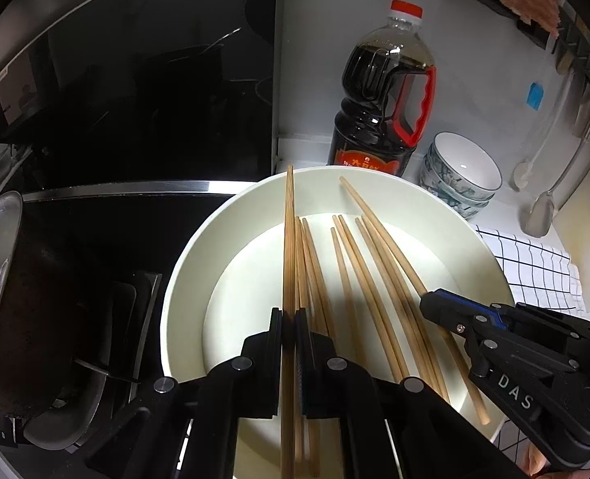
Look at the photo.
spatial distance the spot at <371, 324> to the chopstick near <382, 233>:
9.1 cm
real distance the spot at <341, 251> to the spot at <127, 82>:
30.7 cm
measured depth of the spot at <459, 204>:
27.3 cm
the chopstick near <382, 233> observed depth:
23.9 cm
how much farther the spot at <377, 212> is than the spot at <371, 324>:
6.6 cm
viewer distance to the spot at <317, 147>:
35.1 cm
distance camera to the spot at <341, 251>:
24.1 cm
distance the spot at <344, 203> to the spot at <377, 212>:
4.0 cm
